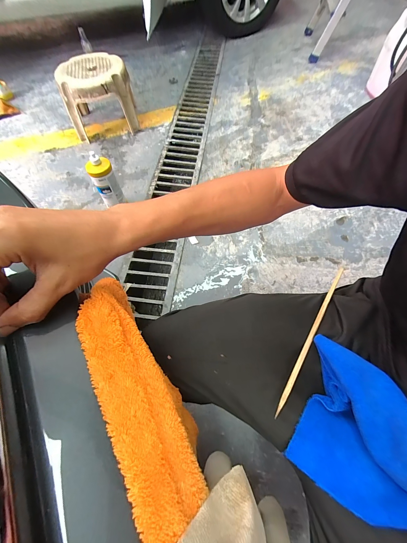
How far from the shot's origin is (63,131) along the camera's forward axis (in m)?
1.14

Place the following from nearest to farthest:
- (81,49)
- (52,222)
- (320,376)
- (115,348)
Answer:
(52,222), (115,348), (320,376), (81,49)

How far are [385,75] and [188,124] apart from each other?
0.93 meters

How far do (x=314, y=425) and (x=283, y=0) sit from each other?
222.7 cm

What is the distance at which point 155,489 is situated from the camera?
0.17m

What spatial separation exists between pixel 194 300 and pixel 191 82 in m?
1.35

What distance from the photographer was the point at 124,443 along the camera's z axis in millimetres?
177

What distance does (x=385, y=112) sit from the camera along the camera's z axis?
0.20m

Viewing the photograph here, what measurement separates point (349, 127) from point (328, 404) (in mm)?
344

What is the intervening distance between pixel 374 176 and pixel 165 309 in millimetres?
613

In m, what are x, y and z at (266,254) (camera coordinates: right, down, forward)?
(0.226, -0.061, 0.808)

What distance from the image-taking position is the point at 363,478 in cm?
27.0

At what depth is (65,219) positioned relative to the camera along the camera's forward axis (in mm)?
197

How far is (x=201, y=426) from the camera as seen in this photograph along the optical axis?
0.57m

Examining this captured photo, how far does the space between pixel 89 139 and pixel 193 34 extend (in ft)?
3.48

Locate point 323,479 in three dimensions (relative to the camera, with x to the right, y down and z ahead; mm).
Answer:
(140, 243, 263)

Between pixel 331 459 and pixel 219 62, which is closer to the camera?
pixel 331 459

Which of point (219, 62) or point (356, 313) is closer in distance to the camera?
point (356, 313)

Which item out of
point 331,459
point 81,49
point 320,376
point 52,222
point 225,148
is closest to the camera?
point 52,222

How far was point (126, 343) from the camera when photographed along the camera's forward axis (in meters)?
0.22

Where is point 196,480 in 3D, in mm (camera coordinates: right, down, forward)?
(-6, 184, 198)

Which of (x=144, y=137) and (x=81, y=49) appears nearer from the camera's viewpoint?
(x=144, y=137)

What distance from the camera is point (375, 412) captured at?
279mm
